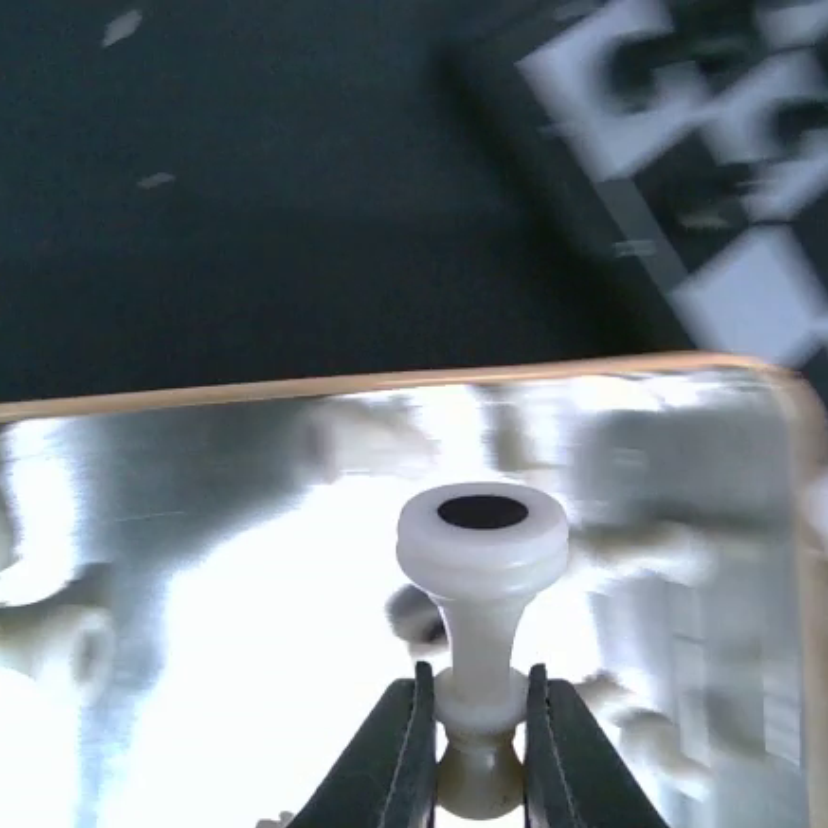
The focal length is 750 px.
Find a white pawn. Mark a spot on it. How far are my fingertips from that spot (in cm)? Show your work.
Where the fingertips would meet: pixel (483, 716), depth ≈ 9.6 cm
White pawn: pixel (482, 548), depth ≈ 7.9 cm
Ahead = object depth − fingertip depth = 7.9 − 9.6 = -1.7 cm
Right of the fingertips ≈ 0.0 cm
Down from the fingertips ≈ -2.4 cm
Straight-line distance = √(ahead² + right² + down²) = √((-1.7)² + 0.0² + (-2.4)²) = 2.9 cm
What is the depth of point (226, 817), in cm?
16.4
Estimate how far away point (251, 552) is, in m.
0.163
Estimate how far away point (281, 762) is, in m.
0.167
